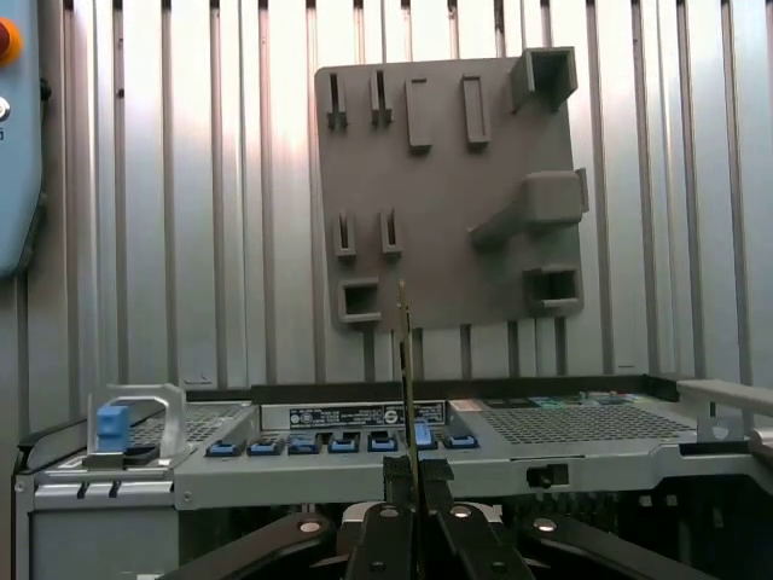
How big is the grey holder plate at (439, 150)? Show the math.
Physical size ≈ 21.5 cm
Edges: (442, 62), (464, 322)
Size in pixels = √((464 − 442)² + (322 − 62)²) = 261 px
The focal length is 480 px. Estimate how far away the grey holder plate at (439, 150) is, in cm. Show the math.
Depth = focal length × physical size / size in pixels = 480 × 21.5 / 261 = 39.5 cm
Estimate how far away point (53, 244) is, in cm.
38.2
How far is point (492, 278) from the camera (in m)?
0.389
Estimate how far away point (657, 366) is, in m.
0.398
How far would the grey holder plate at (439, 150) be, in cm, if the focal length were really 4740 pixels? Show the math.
Depth = focal length × physical size / size in pixels = 4740 × 21.5 / 261 = 390.5 cm
